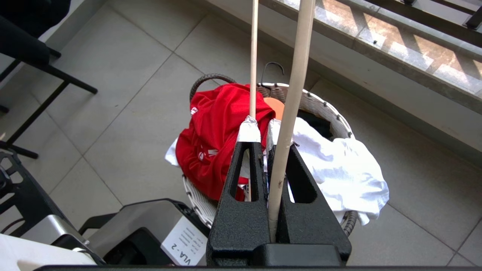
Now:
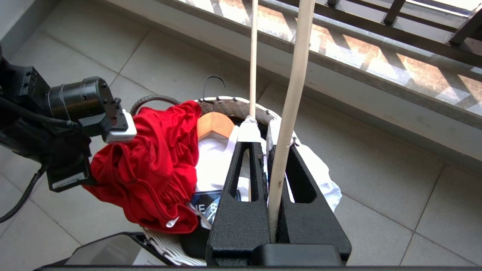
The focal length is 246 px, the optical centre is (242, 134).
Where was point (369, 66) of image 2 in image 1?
[439, 70]
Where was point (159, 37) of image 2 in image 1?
[216, 21]
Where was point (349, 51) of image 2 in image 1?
[418, 53]
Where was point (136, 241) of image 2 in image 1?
[178, 209]
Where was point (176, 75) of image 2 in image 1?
[227, 59]
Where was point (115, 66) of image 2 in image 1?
[170, 44]
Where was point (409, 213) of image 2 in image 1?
[453, 232]
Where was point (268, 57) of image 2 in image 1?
[324, 50]
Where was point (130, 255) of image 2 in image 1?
[170, 221]
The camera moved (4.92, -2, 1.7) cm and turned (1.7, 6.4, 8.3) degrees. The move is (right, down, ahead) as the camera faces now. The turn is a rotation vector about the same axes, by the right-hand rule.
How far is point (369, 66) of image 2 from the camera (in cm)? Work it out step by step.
Same point in image 1: (439, 70)
Lens distortion: small
Corrected for the turn = (439, 70) rotated by (-1.7, -6.4, -8.3) degrees = (387, 59)
Disparity in x = 387 - 369 = 18 px
Pixels from centre = 387 - 242 = 145 px
Depth = (focal length * move right - pixels from centre * move ahead) / disparity = (246 * 4.92 - 145 * 1.7) / 18 = (1210.32 - 246.5) / 18 = 963.82 / 18 = 53.5 cm
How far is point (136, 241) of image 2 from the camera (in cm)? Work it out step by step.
Same point in image 1: (178, 209)
Lens distortion: small
Corrected for the turn = (178, 209) rotated by (-1.7, -6.4, -8.3) degrees = (160, 231)
Disparity in x = 160 - 136 = 24 px
Pixels from centre = 160 - 242 = -82 px
Depth = (focal length * move right - pixels from centre * move ahead) / disparity = (246 * 4.92 - (-82) * 1.7) / 24 = (1210.32 - (-139.4)) / 24 = 1349.72 / 24 = 56.2 cm
